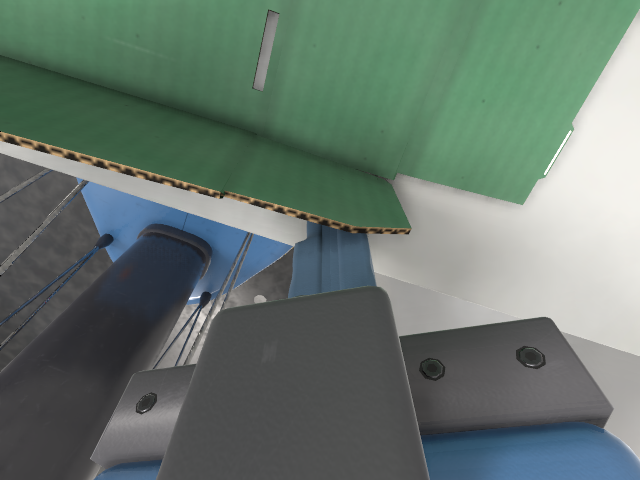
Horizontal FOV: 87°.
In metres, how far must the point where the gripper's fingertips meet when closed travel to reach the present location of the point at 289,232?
0.036

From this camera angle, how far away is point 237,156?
12.8cm

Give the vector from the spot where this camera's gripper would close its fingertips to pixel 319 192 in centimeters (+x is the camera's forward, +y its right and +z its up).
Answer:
(-3.1, -0.7, 1.0)

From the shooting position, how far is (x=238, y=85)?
0.490 ft

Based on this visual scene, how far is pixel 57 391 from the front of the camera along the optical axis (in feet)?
1.356

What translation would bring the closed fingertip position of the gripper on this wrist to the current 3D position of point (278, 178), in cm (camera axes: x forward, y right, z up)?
(-3.4, -2.3, 1.5)

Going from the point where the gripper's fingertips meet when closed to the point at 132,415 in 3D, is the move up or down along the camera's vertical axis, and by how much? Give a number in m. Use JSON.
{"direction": "down", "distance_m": 0.045}

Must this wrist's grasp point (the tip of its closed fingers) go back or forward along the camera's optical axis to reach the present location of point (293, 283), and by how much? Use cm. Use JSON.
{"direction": "back", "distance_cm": 4.9}

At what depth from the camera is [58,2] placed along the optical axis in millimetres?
134

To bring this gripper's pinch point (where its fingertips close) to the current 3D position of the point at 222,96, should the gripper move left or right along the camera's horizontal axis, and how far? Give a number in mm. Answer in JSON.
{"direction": "left", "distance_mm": 51}

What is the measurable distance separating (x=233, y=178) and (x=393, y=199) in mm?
72

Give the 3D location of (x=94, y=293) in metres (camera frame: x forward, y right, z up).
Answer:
(0.570, -0.383, -0.091)

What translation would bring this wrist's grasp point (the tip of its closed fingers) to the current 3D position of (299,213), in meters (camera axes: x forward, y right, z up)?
(-0.048, -0.014, 0.001)

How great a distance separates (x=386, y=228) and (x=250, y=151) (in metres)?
0.063

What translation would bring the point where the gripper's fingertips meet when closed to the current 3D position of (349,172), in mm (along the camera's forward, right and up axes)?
(0, 7, 24)

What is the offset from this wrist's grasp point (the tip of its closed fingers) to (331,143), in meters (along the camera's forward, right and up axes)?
(0.004, -0.002, 0.039)

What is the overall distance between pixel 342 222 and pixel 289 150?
0.058 m

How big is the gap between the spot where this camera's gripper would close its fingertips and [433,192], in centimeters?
5.9

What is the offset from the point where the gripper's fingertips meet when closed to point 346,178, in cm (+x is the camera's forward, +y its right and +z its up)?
(-0.8, 0.5, 2.0)

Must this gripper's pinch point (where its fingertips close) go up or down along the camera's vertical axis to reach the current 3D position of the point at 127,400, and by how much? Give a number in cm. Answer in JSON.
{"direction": "down", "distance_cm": 4.3}
